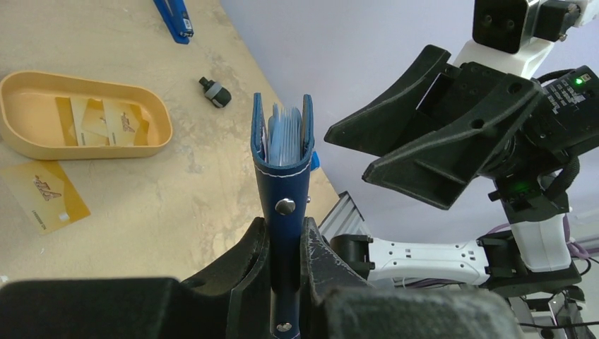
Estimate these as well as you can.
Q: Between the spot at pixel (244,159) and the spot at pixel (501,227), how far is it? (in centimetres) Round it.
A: 61 centimetres
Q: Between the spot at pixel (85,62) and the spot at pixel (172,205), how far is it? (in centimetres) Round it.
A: 25 centimetres
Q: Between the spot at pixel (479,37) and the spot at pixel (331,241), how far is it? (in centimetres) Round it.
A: 41 centimetres
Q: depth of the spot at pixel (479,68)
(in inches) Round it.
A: Maybe 9 inches.
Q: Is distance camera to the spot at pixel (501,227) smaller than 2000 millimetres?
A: yes
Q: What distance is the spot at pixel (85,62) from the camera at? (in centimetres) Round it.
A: That's 45 centimetres.
